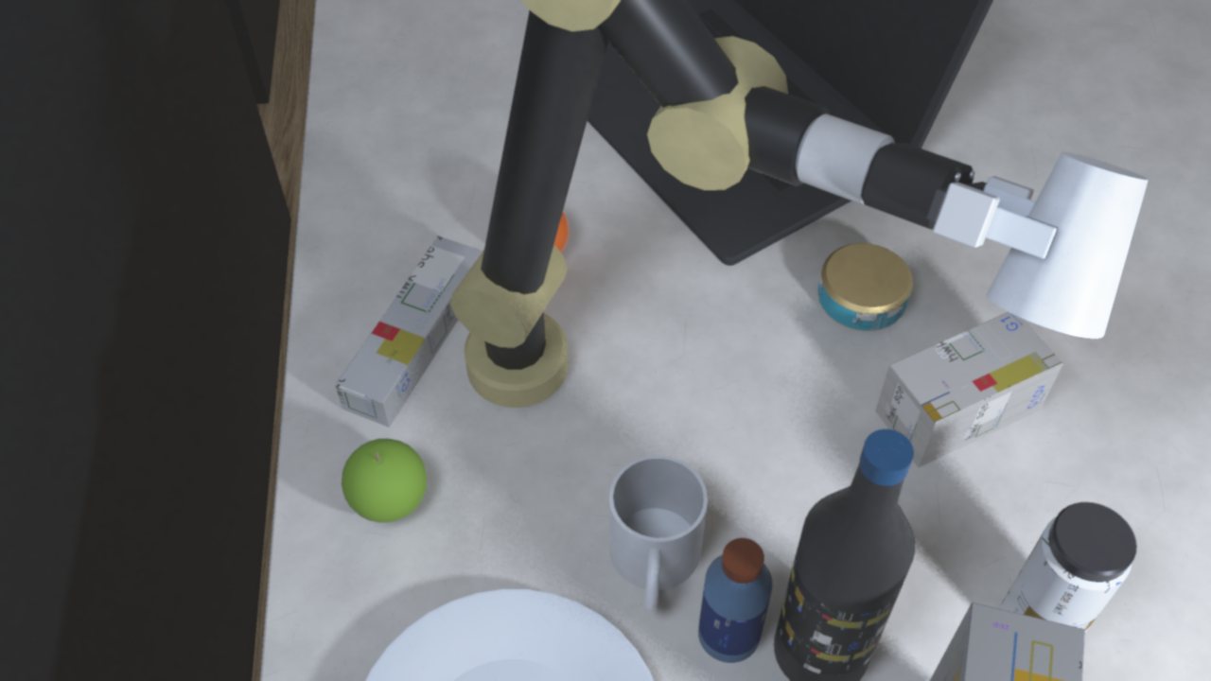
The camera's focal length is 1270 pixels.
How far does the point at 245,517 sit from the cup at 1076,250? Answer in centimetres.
140.5
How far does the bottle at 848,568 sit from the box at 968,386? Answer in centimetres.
30.1
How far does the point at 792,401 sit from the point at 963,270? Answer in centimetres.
23.5
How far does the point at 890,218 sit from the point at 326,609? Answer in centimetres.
66.1
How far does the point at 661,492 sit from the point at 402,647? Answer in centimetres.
24.2
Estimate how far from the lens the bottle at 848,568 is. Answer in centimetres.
83.0
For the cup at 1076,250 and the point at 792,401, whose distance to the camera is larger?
point at 792,401
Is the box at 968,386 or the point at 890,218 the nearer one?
box at 968,386
